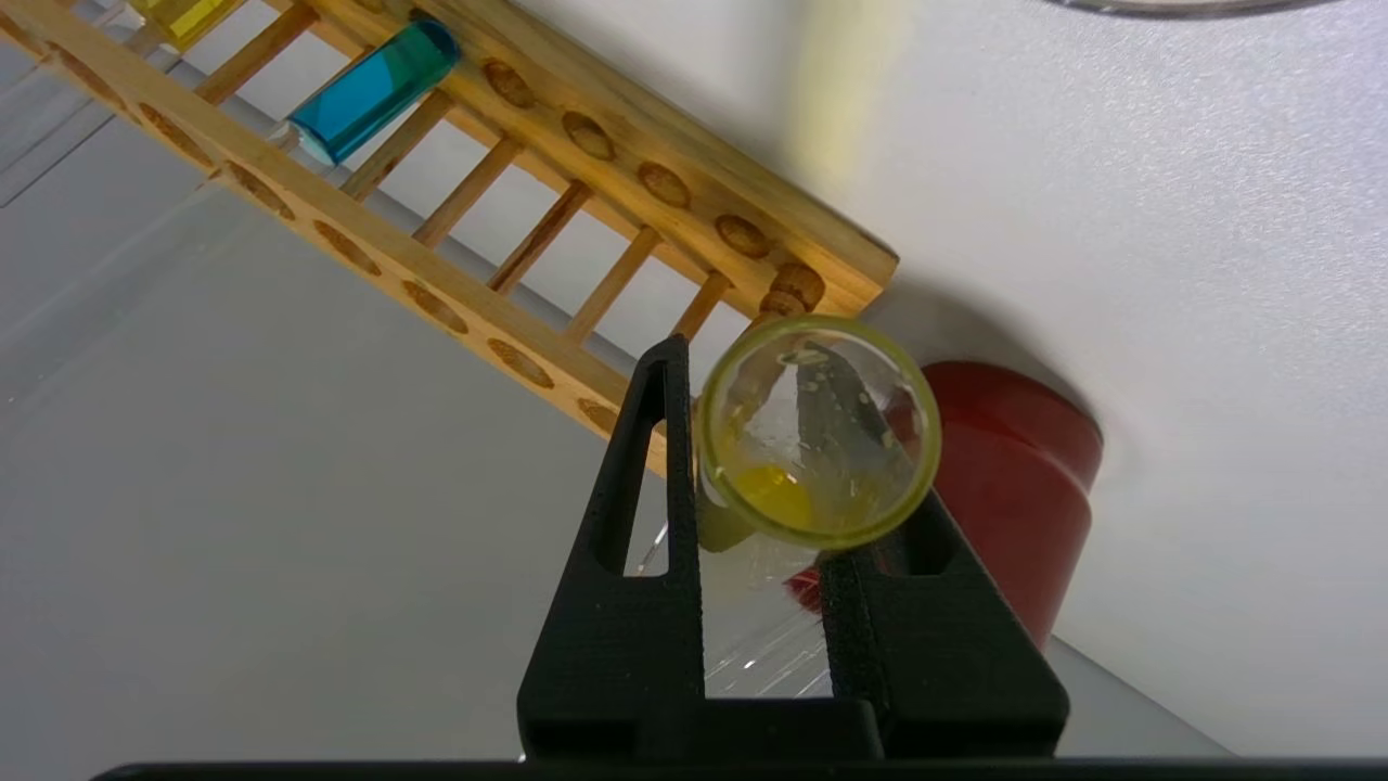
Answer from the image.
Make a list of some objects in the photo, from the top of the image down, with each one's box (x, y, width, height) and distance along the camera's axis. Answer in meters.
1. wooden test tube rack: [0, 0, 897, 436]; 0.227 m
2. blue liquid test tube: [0, 20, 461, 351]; 0.398 m
3. red cup: [924, 361, 179, 285]; 0.211 m

